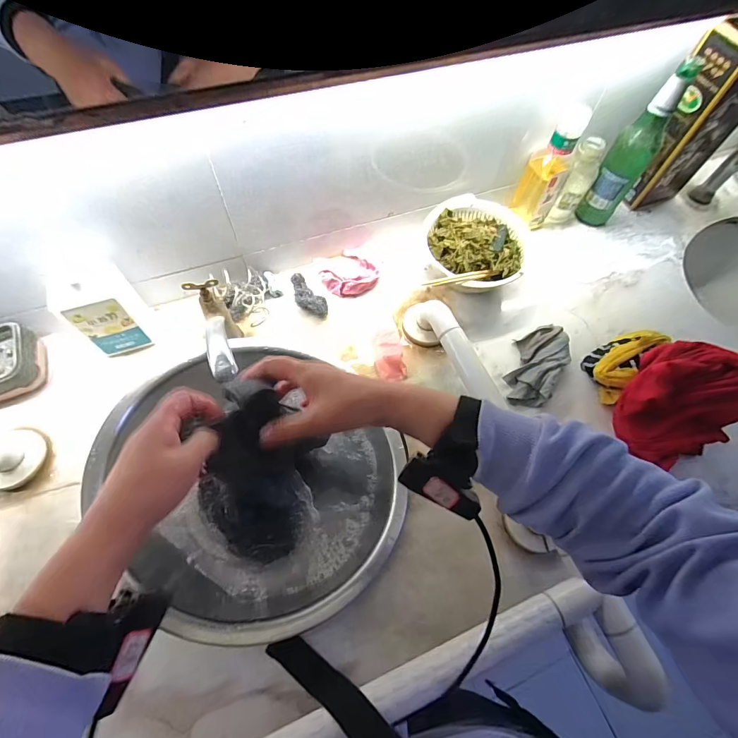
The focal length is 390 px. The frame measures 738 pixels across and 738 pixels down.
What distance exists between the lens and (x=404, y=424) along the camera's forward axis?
12.42 inches

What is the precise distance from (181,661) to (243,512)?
168 mm

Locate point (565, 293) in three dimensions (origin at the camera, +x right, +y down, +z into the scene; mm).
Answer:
(347, -134, 692)

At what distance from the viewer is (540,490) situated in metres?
0.280

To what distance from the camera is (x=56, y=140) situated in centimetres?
39.5

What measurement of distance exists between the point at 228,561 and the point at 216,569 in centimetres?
1.7

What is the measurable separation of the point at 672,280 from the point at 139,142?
837 mm

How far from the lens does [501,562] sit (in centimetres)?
50.7

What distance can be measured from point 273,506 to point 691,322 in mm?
705

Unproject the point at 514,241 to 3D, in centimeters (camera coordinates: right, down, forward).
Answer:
(24.5, -21.4, 65.9)

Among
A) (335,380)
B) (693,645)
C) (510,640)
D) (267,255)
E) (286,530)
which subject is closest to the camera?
(693,645)

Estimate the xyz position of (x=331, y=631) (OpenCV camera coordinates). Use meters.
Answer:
(-0.043, 0.297, 0.443)

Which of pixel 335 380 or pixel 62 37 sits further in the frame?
pixel 62 37

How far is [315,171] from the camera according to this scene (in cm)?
52.8

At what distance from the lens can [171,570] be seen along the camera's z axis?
18.05 inches

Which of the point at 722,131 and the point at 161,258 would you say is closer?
the point at 161,258

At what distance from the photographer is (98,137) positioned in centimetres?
40.8

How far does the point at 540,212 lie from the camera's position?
0.710 metres

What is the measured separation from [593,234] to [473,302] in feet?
1.025

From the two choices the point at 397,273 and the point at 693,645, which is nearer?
the point at 693,645

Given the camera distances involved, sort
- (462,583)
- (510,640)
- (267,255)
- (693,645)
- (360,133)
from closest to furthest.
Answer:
(693,645), (510,640), (462,583), (267,255), (360,133)

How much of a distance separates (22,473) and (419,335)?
56.1 cm

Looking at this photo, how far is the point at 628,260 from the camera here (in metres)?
0.726
